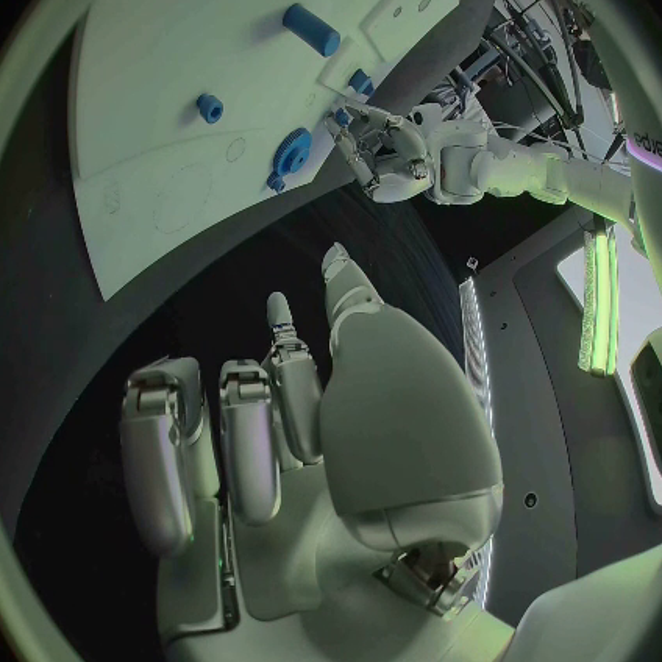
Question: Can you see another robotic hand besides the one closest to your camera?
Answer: Yes, another robotic hand on an arm is visible near the top of the view.

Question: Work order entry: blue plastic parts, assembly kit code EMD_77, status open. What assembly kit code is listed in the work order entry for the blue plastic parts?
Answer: EMD_77

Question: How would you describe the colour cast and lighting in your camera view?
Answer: The view has a greenish tint, with dark areas around the hand and some bright light strips at the right.

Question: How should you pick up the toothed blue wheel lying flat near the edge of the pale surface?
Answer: Grip it gently by opposite sides of its outer rim and lift it straight up.

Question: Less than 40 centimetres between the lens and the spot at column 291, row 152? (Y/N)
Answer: Y

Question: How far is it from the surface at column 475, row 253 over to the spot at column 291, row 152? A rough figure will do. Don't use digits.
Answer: two hundred ninety-five centimetres

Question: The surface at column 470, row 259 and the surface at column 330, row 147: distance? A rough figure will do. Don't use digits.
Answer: two hundred eighty-five centimetres

